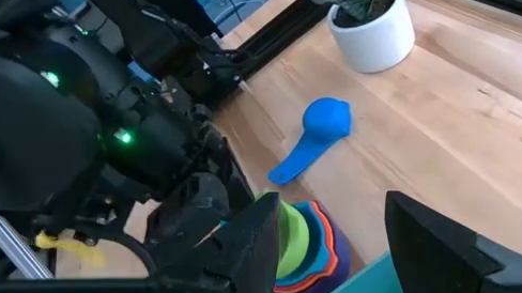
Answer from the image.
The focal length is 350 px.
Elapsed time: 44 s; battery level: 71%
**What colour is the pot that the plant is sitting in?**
The plant pot is white.

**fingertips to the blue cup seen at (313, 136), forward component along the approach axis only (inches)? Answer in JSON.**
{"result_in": 12.4}

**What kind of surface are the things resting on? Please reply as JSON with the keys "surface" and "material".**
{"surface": "tabletop", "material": "light wood"}

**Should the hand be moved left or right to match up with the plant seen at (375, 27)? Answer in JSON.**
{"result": "right"}

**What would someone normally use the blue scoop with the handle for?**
It is normally used for scooping or measuring out ingredients.

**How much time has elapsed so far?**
44 seconds have elapsed.

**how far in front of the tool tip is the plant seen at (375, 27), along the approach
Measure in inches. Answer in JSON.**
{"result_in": 13.5}

